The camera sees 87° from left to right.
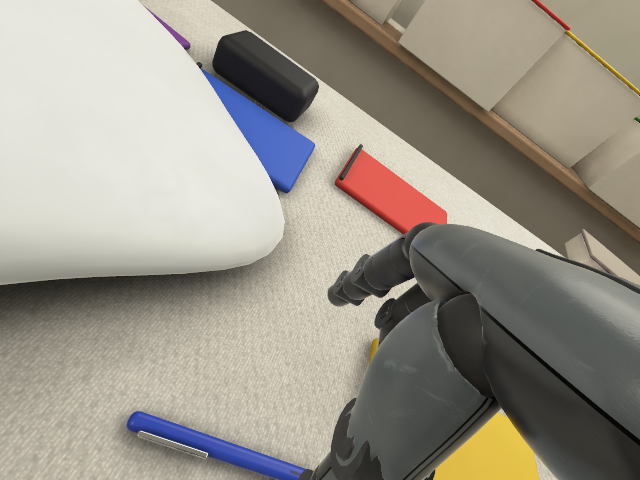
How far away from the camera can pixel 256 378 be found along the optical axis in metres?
0.304

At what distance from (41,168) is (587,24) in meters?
2.088

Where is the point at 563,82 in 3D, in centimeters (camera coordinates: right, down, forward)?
(75.2, -48.7, 104.3)

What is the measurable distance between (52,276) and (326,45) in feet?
4.023

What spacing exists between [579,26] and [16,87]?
206.3cm

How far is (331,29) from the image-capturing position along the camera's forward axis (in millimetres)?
1157

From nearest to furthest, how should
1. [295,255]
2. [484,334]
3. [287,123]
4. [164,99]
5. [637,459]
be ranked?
[637,459] < [484,334] < [164,99] < [295,255] < [287,123]

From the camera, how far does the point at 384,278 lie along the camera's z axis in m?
0.156

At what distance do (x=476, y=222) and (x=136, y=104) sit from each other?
742mm

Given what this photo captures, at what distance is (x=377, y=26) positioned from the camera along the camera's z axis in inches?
40.80

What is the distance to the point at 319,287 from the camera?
41.3 centimetres

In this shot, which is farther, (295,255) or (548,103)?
(548,103)

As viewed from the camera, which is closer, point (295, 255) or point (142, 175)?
point (142, 175)

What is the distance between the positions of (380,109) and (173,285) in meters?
1.149

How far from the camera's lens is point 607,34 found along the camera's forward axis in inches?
59.13

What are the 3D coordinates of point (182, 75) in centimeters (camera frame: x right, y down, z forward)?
(-15.4, -18.4, 37.8)

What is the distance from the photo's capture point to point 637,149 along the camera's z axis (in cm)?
105.0

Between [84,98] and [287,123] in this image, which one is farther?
[287,123]

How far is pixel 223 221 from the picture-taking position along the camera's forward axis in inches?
11.63

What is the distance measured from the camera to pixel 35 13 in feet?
0.819

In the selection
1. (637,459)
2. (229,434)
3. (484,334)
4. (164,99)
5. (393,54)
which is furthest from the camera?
(393,54)

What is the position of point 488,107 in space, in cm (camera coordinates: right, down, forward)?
(53.2, -41.8, 106.5)

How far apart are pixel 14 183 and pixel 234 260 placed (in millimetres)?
156
